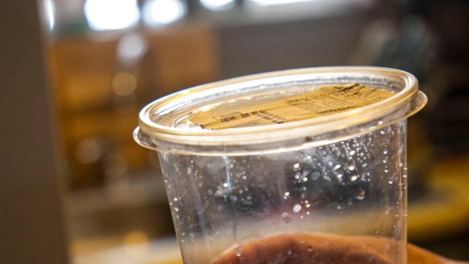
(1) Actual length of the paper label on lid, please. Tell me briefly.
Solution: around 0.080 m
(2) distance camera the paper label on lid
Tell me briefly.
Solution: Estimated at 0.470 m.
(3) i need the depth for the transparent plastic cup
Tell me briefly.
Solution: Somewhere near 0.474 m.
